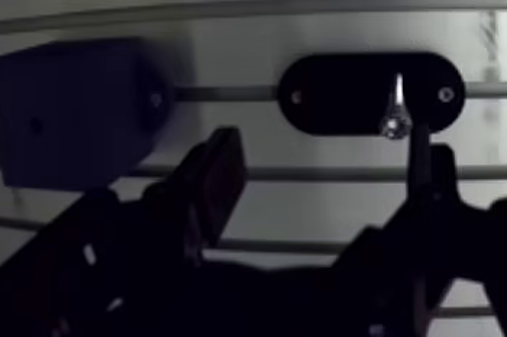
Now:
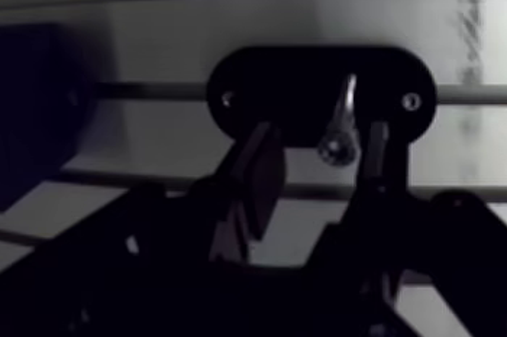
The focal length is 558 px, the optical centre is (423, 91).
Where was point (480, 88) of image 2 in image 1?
[499, 84]
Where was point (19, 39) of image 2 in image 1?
[112, 49]
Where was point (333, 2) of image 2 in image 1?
[381, 17]
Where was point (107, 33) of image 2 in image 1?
[187, 46]
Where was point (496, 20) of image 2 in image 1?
out of view
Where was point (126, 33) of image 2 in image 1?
[204, 46]
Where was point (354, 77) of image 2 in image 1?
[400, 75]
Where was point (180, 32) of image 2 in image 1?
[252, 44]
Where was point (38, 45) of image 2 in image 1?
[126, 55]
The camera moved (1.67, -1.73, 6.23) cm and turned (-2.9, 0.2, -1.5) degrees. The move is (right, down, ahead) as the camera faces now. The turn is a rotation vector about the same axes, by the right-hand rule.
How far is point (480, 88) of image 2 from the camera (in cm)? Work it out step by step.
Same point in image 1: (499, 84)
Lens distortion: small
Corrected for the turn = (499, 84) rotated by (2.9, -0.2, 1.5) degrees = (498, 58)
Parallax in y = 58 − 88 = -30 px
Pixels from centre = 58 − 91 = -33 px
Depth = (focal length × move down − pixels from centre × move ahead) ÷ parallax = (558 × (-1.73) − (-33) × 6.23) ÷ (-30) = (-965.34 − (-205.59)) ÷ (-30) = -759.75 ÷ (-30) = 25.3 cm
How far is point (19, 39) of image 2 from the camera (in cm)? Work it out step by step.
Same point in image 1: (112, 49)
Lens distortion: too large to triangulate
Depth ≈ 21.0 cm
